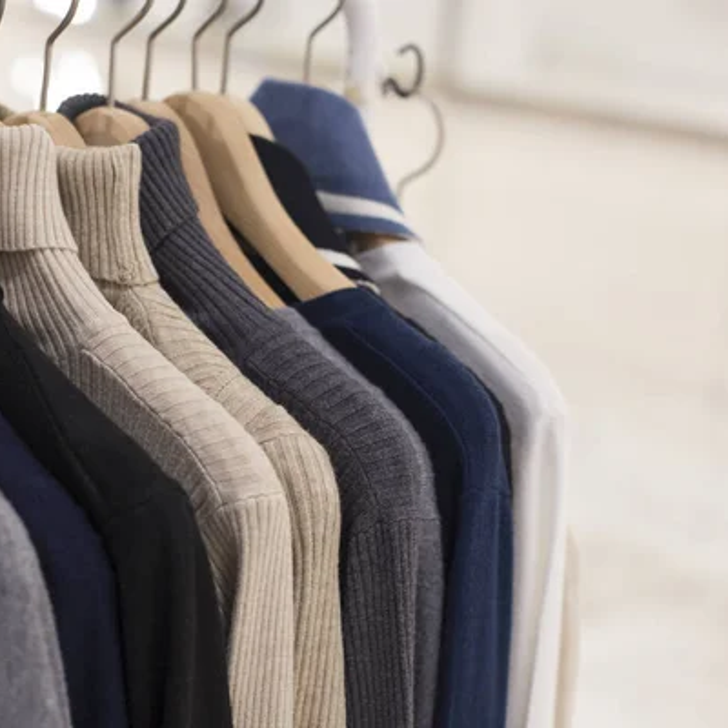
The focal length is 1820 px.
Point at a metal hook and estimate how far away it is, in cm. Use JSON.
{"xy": [434, 113], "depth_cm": 146.9}
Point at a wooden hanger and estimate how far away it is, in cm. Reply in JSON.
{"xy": [253, 195], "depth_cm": 112.2}
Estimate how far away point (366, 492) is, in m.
0.960
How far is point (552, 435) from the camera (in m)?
1.083
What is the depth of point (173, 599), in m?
0.848
